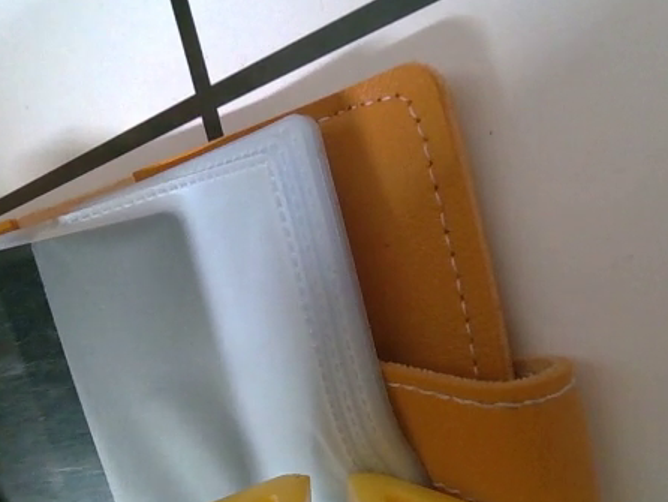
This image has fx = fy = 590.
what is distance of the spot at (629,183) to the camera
70 mm.
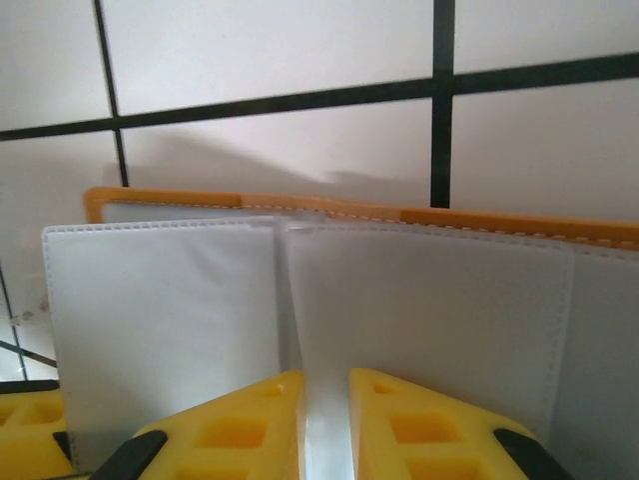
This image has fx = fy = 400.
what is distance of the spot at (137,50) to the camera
112 mm.
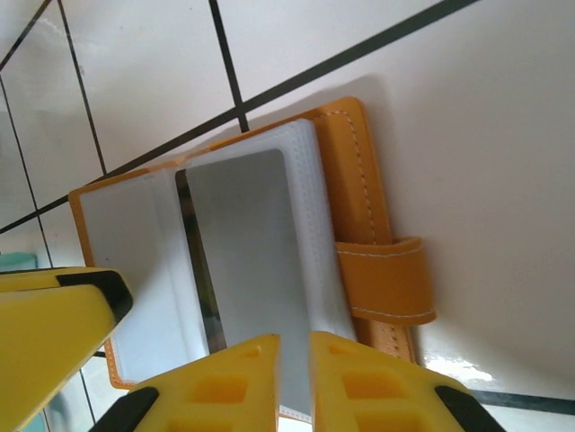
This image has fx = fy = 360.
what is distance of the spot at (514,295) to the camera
87 mm.
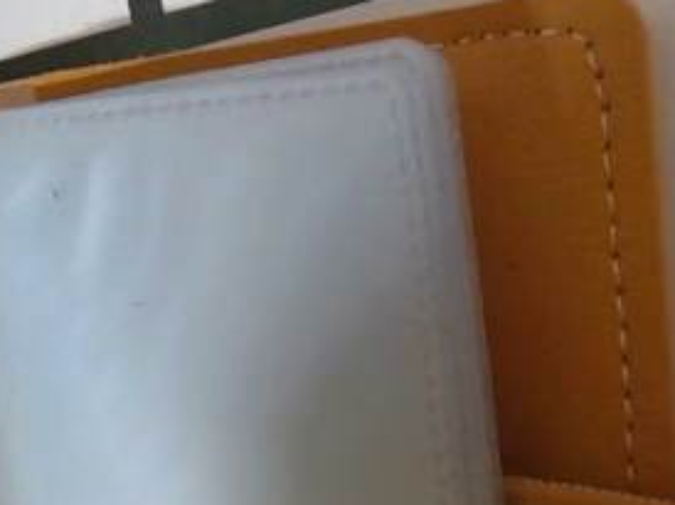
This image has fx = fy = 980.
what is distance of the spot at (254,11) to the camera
98 mm.
